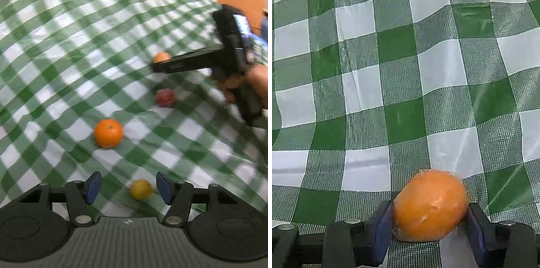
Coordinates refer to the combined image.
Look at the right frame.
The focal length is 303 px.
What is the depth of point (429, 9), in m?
0.207
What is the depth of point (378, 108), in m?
0.202
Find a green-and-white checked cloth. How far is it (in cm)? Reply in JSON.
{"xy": [433, 29], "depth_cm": 20.4}
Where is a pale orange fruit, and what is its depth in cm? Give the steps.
Pixel: (430, 206)
Edge pixels: (430, 169), (430, 241)
Apparent size = 241 − 169 = 72 px
Actual size ≈ 3.3 cm
Distance from the camera = focal length × actual size / apparent size = 303 × 3.3 / 72 = 13.9 cm
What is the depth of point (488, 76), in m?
0.200
